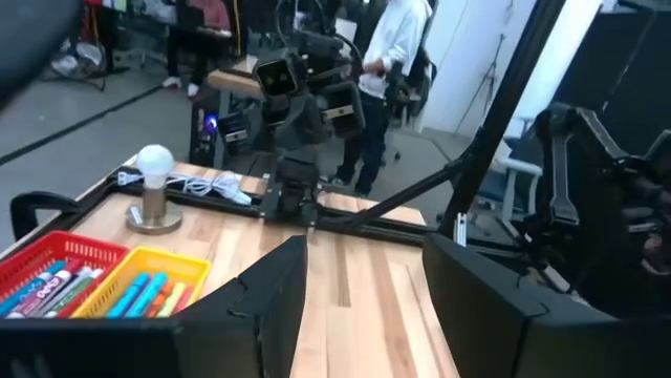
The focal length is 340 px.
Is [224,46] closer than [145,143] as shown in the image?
No

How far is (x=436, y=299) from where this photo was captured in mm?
96

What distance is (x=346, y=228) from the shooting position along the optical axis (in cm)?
76.2

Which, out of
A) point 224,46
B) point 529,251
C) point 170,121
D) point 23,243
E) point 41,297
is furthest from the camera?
point 224,46

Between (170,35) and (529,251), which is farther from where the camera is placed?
(170,35)

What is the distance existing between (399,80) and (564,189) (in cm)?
162.2

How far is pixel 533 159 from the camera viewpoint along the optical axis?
212.6 cm

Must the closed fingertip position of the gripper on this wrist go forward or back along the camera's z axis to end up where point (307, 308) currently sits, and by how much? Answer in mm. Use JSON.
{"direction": "forward", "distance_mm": 441}

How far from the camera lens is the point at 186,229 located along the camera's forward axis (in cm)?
65.0

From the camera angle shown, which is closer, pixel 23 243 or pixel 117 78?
pixel 23 243

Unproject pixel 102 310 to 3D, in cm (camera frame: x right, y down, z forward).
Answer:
(-29.7, 14.8, 42.3)

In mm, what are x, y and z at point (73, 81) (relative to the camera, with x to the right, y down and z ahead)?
(-2921, -1228, 3718)

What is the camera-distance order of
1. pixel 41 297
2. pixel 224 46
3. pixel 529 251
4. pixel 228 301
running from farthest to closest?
pixel 224 46
pixel 529 251
pixel 41 297
pixel 228 301

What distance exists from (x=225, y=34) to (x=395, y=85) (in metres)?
2.657

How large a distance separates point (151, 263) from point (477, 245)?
700 millimetres

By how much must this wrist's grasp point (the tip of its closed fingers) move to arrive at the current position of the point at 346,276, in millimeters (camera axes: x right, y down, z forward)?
(6, 139, 530)

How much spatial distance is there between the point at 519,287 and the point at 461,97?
5.389 m

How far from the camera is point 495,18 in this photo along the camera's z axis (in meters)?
4.425

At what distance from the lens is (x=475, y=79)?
4.831 meters

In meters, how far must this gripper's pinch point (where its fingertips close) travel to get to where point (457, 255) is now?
0.030

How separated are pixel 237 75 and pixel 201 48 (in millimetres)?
2548

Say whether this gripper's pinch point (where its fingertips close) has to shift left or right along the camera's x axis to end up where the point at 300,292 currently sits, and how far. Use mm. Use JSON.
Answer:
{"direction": "left", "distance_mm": 20}

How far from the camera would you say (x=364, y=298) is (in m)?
0.599

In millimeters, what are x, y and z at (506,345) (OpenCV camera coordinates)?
(32, 29, 64)

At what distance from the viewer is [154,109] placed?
3570 millimetres

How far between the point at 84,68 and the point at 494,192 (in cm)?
427.6

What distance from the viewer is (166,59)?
14.540 ft
